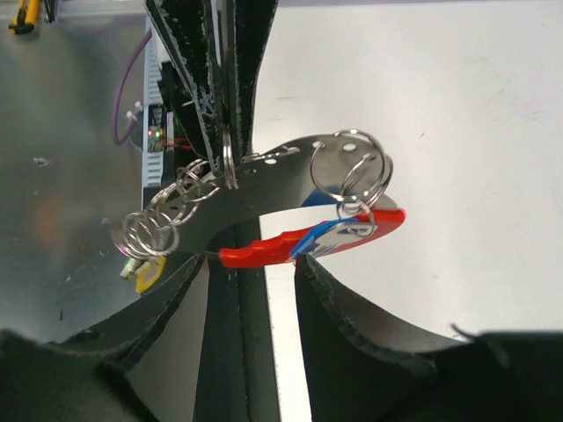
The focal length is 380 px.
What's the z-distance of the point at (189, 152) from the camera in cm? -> about 56.0 centimetres
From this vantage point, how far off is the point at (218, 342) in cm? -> about 46.7 centimetres
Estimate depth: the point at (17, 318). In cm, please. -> about 45.3 centimetres
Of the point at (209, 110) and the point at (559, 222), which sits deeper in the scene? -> the point at (559, 222)
